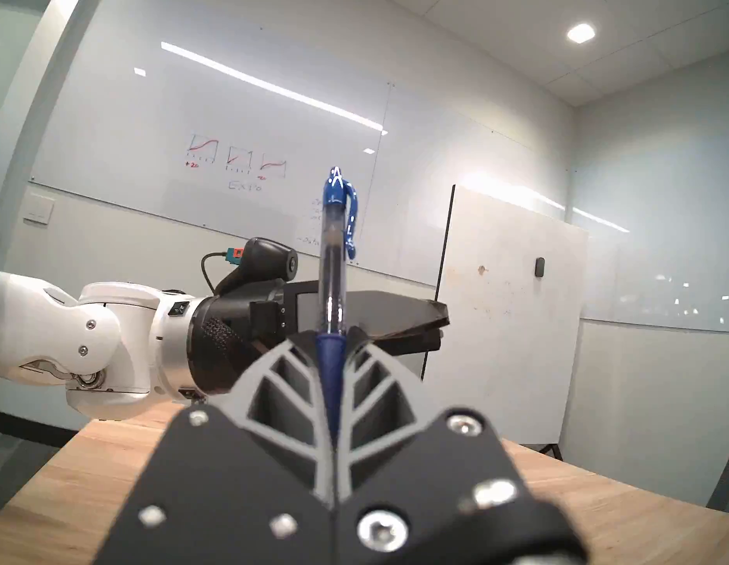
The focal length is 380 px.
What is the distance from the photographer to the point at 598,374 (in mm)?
2575

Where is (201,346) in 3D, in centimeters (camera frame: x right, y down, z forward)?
(-10.7, 4.4, 24.4)

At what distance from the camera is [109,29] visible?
156.9cm

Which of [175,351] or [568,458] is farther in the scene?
[568,458]

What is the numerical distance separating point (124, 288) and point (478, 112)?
282.8cm

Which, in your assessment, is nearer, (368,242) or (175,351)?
(175,351)

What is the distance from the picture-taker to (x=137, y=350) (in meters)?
0.267

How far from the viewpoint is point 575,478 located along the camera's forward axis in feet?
2.487

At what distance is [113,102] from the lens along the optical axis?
161.8 centimetres

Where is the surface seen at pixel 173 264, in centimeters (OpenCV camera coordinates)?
(-95.2, -7.7, 179.5)

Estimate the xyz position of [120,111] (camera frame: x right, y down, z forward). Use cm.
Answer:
(-122.0, -84.1, 163.6)

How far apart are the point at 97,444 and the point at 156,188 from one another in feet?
5.265

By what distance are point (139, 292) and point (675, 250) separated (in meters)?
2.922

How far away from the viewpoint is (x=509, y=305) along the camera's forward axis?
235.9cm

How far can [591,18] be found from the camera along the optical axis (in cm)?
206.7

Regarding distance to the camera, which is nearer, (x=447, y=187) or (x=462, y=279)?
(x=462, y=279)

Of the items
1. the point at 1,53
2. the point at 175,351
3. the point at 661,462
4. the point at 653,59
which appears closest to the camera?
the point at 175,351

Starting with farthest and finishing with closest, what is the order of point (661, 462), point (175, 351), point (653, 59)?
point (653, 59) > point (661, 462) > point (175, 351)

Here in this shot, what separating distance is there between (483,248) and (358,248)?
744 mm

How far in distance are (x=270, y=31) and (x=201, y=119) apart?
0.687 metres

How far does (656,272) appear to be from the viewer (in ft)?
7.664

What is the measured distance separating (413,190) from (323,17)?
1223mm

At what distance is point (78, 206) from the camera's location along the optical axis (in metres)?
1.585
